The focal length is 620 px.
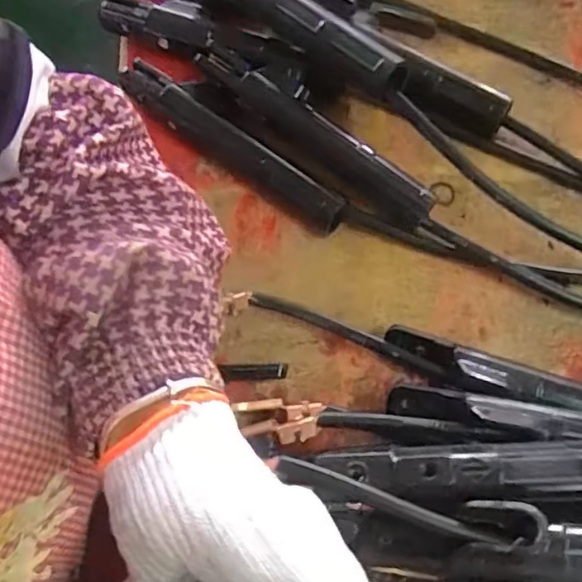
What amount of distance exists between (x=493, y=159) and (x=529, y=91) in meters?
0.065

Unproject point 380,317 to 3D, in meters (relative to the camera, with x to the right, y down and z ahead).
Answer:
(0.058, 0.017, 0.401)

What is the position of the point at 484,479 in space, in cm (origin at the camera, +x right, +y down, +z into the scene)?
(9.3, 9.1, 29.7)

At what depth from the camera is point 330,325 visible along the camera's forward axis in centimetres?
38.5

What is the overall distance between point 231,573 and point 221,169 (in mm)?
305

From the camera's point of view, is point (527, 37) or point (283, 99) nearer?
point (283, 99)

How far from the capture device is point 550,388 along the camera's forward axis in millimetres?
358

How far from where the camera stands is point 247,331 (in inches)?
15.98

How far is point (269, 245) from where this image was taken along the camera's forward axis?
16.82 inches

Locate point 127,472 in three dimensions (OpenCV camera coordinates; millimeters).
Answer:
(-59, 66, 224)

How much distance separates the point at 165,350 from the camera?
0.816 feet

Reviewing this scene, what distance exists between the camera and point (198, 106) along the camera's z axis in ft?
1.431

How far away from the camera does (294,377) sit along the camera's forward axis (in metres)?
0.390

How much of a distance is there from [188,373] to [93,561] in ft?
0.620

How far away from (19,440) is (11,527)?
0.037 m

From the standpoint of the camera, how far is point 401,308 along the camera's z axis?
0.402m

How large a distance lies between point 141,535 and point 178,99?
320 millimetres

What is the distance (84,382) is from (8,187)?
0.103 metres

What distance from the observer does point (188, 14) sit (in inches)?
18.52

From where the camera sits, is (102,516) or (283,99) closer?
(102,516)

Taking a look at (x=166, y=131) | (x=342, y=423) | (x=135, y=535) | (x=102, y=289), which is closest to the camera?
(x=135, y=535)

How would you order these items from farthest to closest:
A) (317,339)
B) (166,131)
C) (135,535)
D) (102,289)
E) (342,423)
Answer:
(166,131)
(317,339)
(342,423)
(102,289)
(135,535)

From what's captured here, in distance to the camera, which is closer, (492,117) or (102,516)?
(102,516)
